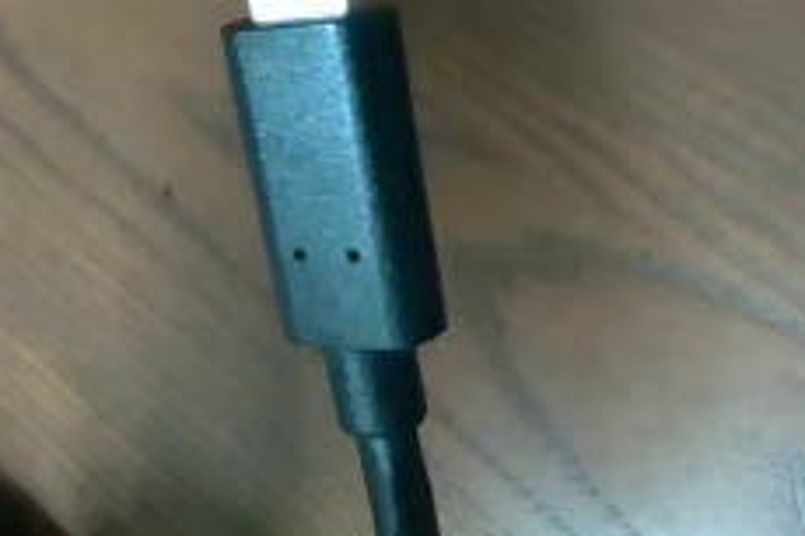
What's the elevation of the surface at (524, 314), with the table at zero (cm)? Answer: Its height is 0.0 cm.
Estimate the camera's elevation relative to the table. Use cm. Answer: The camera is at 31.3 cm.
